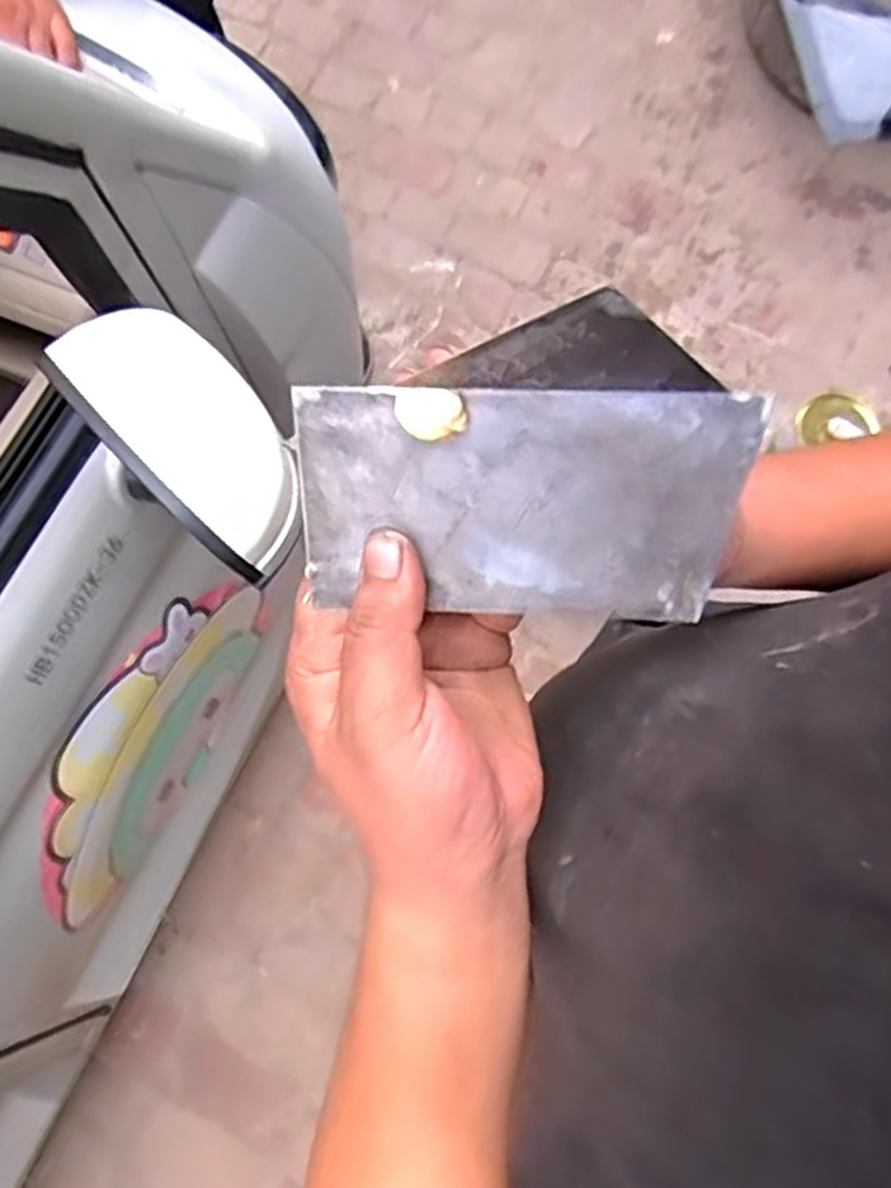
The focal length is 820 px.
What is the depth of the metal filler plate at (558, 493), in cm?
25.5
